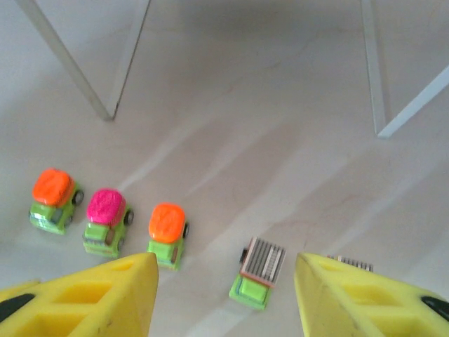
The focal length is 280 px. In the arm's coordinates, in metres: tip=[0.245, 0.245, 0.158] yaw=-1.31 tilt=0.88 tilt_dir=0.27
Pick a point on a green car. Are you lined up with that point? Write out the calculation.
Green car: at (57, 193)
Where the gripper would land if it went straight down: (227, 279)
Gap right in the image ≈ -0.139 m
Gap up in the image ≈ 0.063 m
Image right, in the arm's axes = (cos(yaw), sin(yaw)) = (cos(-1.31), sin(-1.31)) = (0.258, -0.966)
Image up, in the arm's axes = (-sin(yaw), cos(yaw)) = (0.966, 0.258)
Move = gap right × image right + gap up × image up = -0.139 × (0.258, -0.966) + 0.063 × (0.966, 0.258) = (0.025, 0.151) m
New position = tip + move = (0.245, 0.245) + (0.025, 0.151) = (0.270, 0.396) m
Length of the move = √(0.025² + 0.151²) = 0.153 m
Lined up (within 0.02 m)? 0.153 ≥ 0.02, so no
